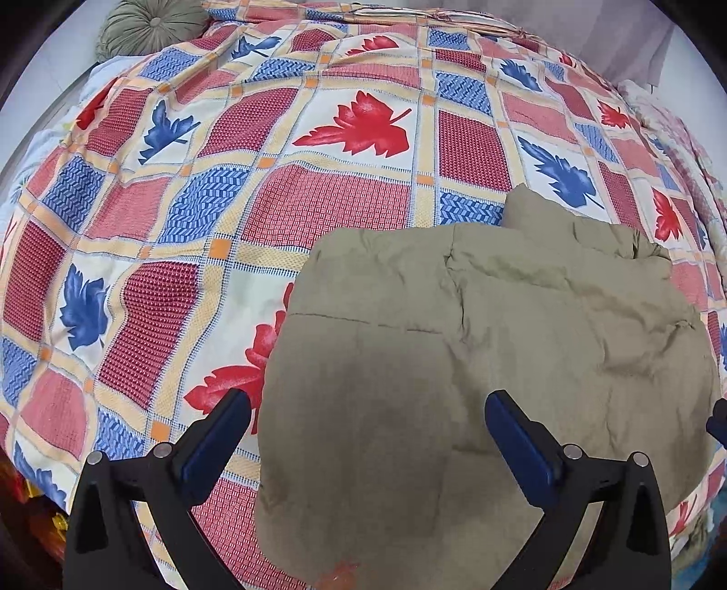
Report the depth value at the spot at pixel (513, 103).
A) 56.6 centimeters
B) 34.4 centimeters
B
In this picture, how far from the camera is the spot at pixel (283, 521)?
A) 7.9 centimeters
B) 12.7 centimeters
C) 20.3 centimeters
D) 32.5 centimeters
B
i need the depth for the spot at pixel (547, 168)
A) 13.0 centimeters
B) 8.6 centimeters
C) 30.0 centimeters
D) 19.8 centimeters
C
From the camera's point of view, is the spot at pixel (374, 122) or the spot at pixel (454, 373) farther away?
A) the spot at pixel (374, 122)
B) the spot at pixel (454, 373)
A
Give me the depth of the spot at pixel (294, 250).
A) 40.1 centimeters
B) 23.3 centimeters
B
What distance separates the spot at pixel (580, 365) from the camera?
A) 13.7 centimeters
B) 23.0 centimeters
A
